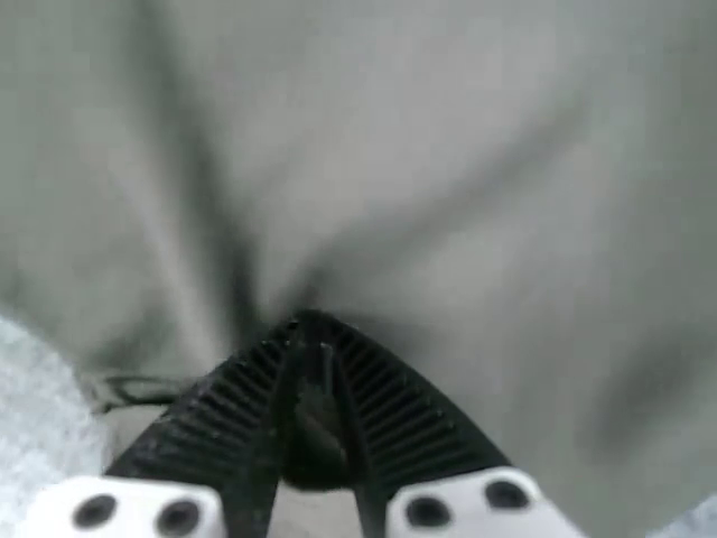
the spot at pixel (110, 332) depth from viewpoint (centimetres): 13.6
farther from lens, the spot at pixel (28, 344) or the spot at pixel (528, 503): spot at pixel (28, 344)
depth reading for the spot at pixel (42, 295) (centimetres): 13.1
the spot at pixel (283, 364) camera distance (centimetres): 11.0
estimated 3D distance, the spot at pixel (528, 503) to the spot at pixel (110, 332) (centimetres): 11.0
